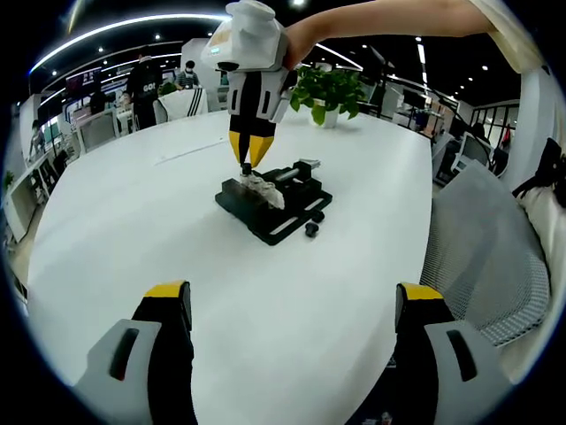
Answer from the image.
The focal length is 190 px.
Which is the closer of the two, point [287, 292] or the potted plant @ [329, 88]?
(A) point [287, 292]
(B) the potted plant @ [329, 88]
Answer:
(A)
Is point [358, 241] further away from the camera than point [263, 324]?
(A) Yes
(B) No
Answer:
(A)
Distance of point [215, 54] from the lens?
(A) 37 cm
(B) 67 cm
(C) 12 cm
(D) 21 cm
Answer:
(C)
